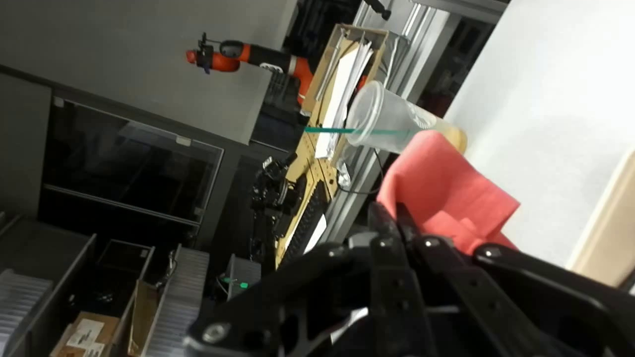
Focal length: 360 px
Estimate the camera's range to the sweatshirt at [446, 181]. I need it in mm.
Maybe 175 millimeters.
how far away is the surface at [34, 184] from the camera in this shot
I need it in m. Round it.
Depth: 2.46 meters.
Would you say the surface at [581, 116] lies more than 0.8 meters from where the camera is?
no
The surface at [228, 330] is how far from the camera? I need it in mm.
Around 87 millimeters.
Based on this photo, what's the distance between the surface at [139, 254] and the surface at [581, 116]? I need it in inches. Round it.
About 120 inches, straight-line.
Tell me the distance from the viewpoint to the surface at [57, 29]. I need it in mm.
The surface at [57, 29] sits about 1982 millimeters away.
